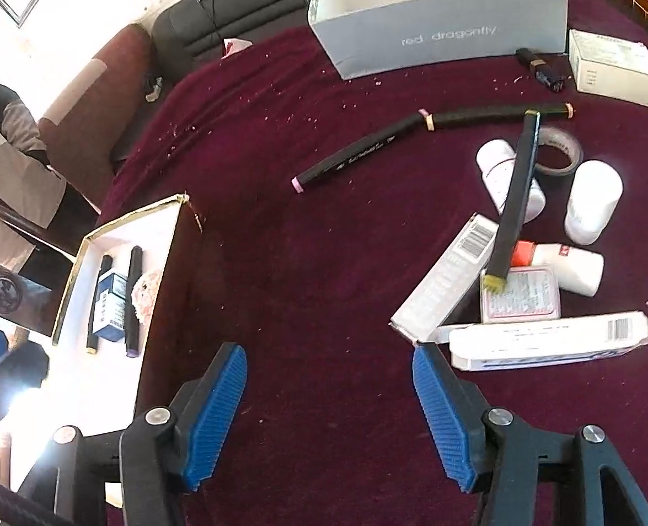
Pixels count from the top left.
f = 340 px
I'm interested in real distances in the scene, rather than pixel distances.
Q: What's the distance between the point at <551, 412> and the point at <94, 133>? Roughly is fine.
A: approximately 152 centimetres
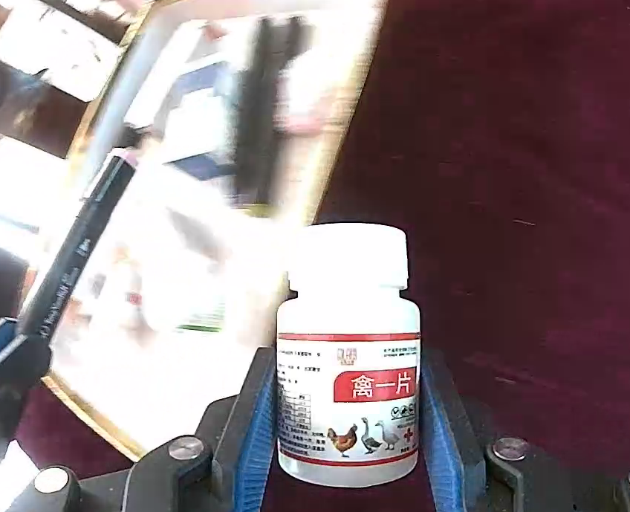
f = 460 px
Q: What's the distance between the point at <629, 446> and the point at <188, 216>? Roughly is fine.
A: approximately 27 centimetres
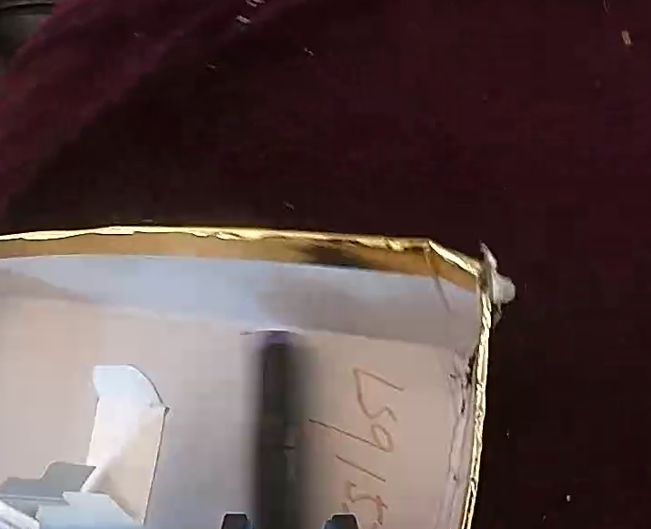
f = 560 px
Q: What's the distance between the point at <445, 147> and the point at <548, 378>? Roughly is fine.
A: approximately 8 centimetres
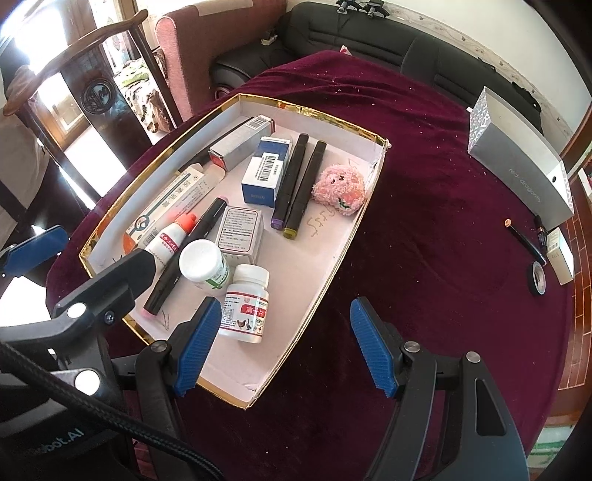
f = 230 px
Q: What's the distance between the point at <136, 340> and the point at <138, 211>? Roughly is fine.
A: approximately 14 centimetres
